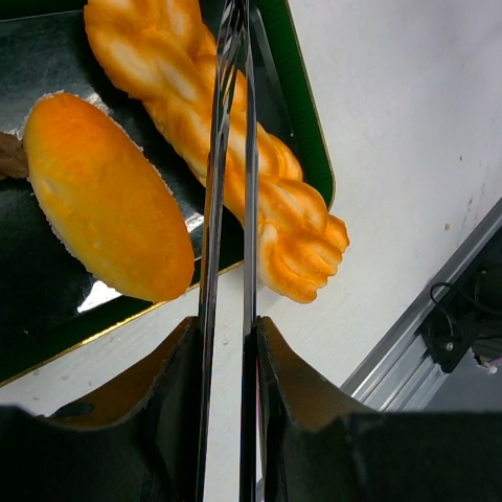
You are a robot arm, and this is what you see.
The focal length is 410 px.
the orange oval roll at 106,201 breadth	6 cm.
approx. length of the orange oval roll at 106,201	11 cm.
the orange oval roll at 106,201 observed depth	19 cm.
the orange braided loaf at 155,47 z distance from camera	22 cm.
